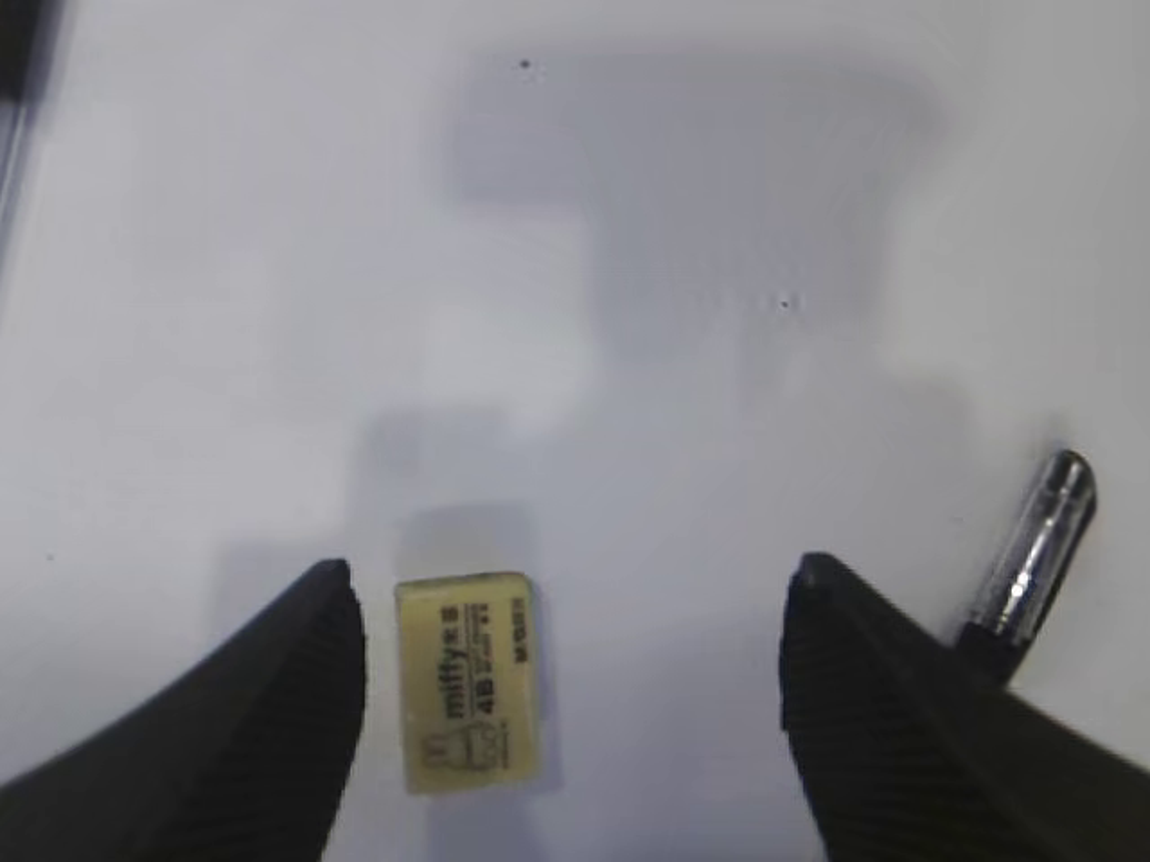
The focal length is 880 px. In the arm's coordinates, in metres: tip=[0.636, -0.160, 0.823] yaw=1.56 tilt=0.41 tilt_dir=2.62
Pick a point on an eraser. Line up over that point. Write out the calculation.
Eraser: pixel (468, 677)
Going straight down, the gripper lands at: (522, 524)
Offset right in the picture ≈ -0.012 m
Offset up in the picture ≈ -0.021 m
Picture right, in the arm's axes = (cos(yaw), sin(yaw)) = (cos(1.56), sin(1.56)) = (0.011, 1.000)
Picture up, in the arm's axes = (-sin(yaw), cos(yaw)) = (-1.000, 0.011)
Move = offset right · picture right + offset up · picture up = -0.012 · (0.011, 1.000) + (-0.021) · (-1.000, 0.011) = (0.021, -0.012) m
New position = tip + move = (0.636, -0.160) + (0.021, -0.012) = (0.657, -0.172) m
Length of the move = √(0.021² + (-0.012)²) = 0.024 m
Already lined up (within 0.02 m)? 0.024 ≥ 0.02, so no
